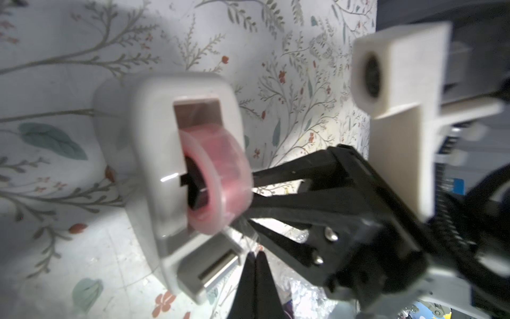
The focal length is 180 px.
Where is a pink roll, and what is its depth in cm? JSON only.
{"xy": [209, 145], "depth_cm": 7.4}
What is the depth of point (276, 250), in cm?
11.4
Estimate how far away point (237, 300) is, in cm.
6.3
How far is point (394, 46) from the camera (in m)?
0.06
